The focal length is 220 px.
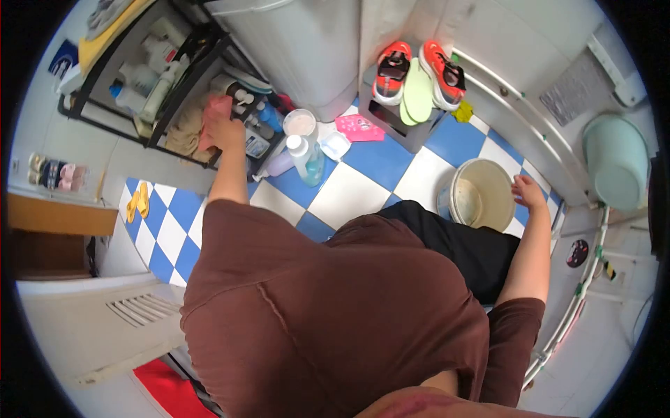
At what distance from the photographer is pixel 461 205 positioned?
2.559 feet

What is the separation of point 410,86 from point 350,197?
46.9 centimetres

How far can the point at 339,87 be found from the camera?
0.684m

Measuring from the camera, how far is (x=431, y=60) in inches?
20.28

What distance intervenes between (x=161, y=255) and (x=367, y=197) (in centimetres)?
123.4

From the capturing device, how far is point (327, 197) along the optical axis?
85.5 centimetres

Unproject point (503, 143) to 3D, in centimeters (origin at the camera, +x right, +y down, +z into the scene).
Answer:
(81.0, -30.3, 77.2)

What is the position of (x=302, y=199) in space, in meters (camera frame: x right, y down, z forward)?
(-0.139, -0.031, 0.888)

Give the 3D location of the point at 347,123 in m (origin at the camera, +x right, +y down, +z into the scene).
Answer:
(0.045, -0.345, 0.845)

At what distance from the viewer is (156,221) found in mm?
964

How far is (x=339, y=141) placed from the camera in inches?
31.57

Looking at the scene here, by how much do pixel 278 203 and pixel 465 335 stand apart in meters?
0.793

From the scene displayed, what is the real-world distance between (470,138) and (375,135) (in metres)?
0.452

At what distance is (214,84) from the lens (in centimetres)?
54.5

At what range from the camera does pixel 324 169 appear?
854 mm

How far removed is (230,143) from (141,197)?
1.158 m

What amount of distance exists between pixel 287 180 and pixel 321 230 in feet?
0.865

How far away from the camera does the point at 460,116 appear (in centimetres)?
78.2
